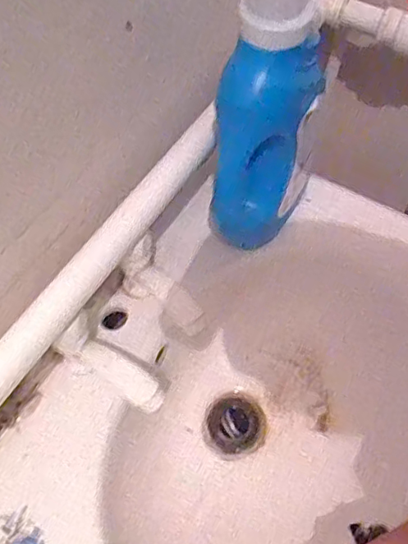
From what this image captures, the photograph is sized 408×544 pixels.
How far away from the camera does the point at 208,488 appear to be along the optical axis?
561 millimetres

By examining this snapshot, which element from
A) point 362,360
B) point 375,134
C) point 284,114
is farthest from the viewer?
point 375,134

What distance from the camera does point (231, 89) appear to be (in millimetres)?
457

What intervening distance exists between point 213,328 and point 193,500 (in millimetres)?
191

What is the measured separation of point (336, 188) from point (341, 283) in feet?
0.385

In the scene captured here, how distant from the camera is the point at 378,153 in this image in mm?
893

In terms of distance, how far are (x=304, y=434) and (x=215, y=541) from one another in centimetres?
14.9

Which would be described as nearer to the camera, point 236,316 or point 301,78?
point 301,78

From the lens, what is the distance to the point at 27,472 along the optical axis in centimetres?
48.5

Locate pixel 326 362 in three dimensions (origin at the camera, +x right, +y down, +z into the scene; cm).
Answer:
(14.2, 10.5, 61.2)

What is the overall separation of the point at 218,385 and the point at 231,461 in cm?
8.6

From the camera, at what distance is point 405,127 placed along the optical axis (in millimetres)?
827

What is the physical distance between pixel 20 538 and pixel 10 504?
2.9 cm

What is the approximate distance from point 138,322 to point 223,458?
7.23 inches

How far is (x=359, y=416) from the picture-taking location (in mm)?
576

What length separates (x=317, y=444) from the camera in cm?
58.0

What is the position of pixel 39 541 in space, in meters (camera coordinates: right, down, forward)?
(-0.135, 0.224, 0.452)

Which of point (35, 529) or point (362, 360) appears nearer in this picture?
point (35, 529)

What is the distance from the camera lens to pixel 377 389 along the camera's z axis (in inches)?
22.73

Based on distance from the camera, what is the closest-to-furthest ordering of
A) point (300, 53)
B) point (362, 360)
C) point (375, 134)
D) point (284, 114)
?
1. point (300, 53)
2. point (284, 114)
3. point (362, 360)
4. point (375, 134)

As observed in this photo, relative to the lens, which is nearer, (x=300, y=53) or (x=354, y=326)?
(x=300, y=53)

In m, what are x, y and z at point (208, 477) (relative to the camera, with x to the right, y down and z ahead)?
(0.005, 0.219, 0.572)

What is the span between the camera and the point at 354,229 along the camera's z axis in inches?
23.79
